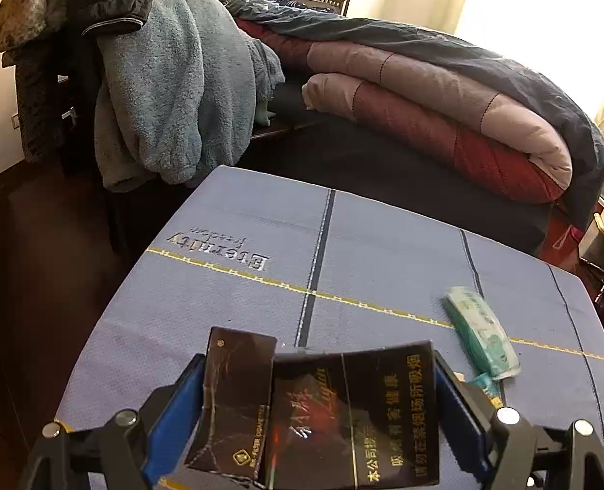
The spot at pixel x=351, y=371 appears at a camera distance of 9 cm.
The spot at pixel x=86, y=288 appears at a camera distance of 81 cm.
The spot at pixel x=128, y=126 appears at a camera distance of 33 cm.
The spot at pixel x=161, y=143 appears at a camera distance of 36 cm.
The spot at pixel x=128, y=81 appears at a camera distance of 30 cm.
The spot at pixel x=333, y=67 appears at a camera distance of 55 cm.
